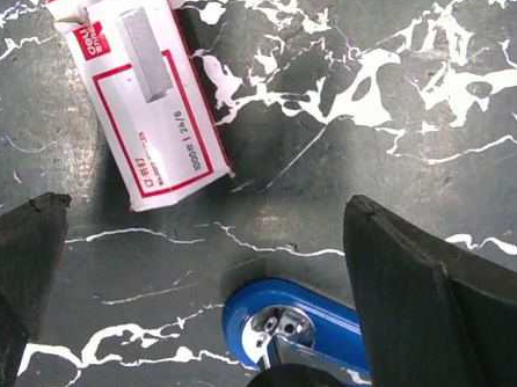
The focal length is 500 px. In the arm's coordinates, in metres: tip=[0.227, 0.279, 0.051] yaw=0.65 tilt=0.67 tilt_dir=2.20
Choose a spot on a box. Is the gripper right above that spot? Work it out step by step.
Box: pixel (115, 17)
Where the gripper would land: (201, 189)
Gap right in the picture ≈ -0.025 m
Gap up in the picture ≈ 0.054 m
Picture right, in the arm's axes = (cos(yaw), sin(yaw)) = (cos(0.65), sin(0.65)) = (0.796, 0.605)
Picture up, in the arm's axes = (-sin(yaw), cos(yaw)) = (-0.605, 0.796)
Move = gap right × picture right + gap up × picture up = -0.025 × (0.796, 0.605) + 0.054 × (-0.605, 0.796) = (-0.053, 0.028) m
New position = tip + move = (0.227, 0.279) + (-0.053, 0.028) = (0.174, 0.307) m
Length of the move = √((-0.053)² + 0.028²) = 0.060 m
Lined up (within 0.02 m)? 0.060 ≥ 0.02, so no
